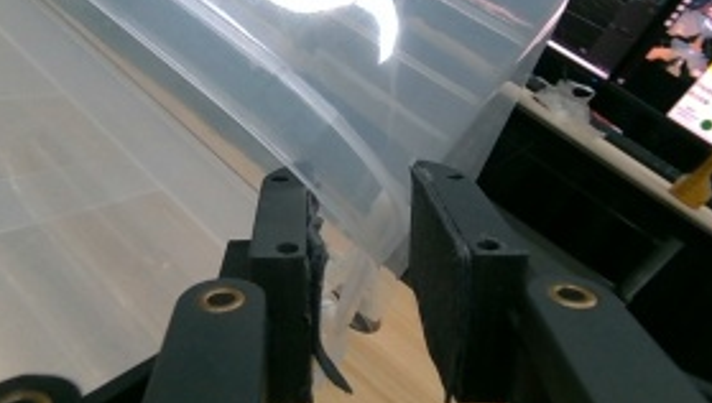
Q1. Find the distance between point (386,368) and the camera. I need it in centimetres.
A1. 41.2 cm

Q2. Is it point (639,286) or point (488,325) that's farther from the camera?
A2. point (639,286)

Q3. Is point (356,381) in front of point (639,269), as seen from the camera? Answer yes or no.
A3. yes

